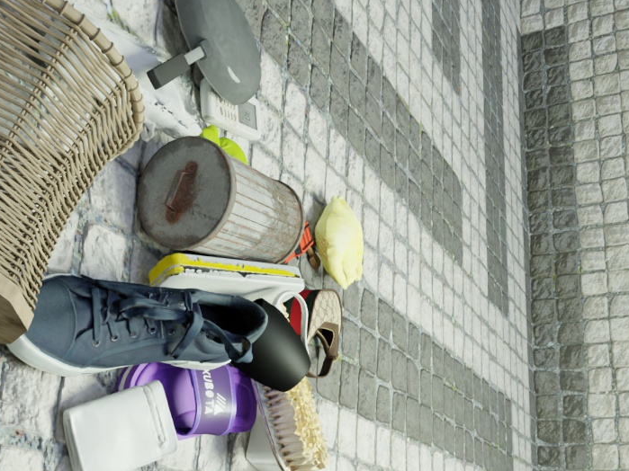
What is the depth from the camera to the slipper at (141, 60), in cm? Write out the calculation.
Edges: (90, 14), (196, 134)
Real size parallel to the image plane ≈ 17.7 cm
Size in pixels = √((196 − 90)² + (134 − 14)²) = 160 px
Focal length ≈ 830 px
Distance = focal length × real size ÷ size in pixels = 830 × 17.7 ÷ 160 = 91.8 cm
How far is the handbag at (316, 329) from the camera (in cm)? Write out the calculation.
Edges: (302, 291), (328, 373)
Real size parallel to the image plane ≈ 13.4 cm
Size in pixels = √((328 − 302)² + (373 − 291)²) = 86 px
Distance = focal length × real size ÷ size in pixels = 830 × 13.4 ÷ 86 = 129.3 cm
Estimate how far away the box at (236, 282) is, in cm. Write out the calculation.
Edges: (151, 269), (304, 288)
Real size parallel to the image plane ≈ 18.8 cm
Size in pixels = √((304 − 151)² + (288 − 269)²) = 154 px
Distance = focal length × real size ÷ size in pixels = 830 × 18.8 ÷ 154 = 101.3 cm
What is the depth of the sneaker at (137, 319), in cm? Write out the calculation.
Edges: (32, 320), (252, 347)
Real size parallel to the image plane ≈ 22.1 cm
Size in pixels = √((252 − 32)² + (347 − 320)²) = 222 px
Distance = focal length × real size ÷ size in pixels = 830 × 22.1 ÷ 222 = 82.6 cm
